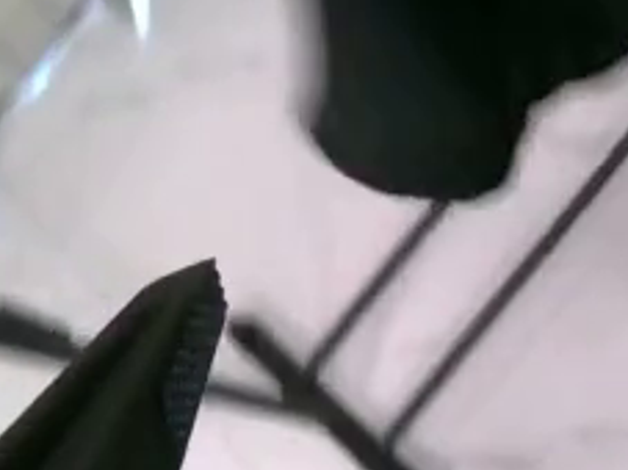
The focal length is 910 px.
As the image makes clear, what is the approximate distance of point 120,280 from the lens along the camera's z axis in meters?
1.317

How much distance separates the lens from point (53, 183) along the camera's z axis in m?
1.421

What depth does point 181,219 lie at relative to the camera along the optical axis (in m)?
1.301

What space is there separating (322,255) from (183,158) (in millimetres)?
272

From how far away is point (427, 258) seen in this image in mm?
1113

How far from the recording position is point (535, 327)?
1.020 meters

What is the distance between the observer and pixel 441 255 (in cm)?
110.5

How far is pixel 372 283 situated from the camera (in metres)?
1.137

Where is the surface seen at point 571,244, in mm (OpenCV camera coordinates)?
(301, 11, 1030)

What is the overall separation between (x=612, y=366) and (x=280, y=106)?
1.924 feet

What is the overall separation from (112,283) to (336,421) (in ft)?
1.392

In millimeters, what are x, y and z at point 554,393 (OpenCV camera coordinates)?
(271, 180, 984)

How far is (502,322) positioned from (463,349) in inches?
2.24

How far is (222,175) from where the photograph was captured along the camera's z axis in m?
1.293

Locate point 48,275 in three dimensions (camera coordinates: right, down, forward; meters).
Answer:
(-0.365, 0.061, 1.374)

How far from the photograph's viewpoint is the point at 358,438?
1045 millimetres

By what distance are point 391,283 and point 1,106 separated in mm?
706
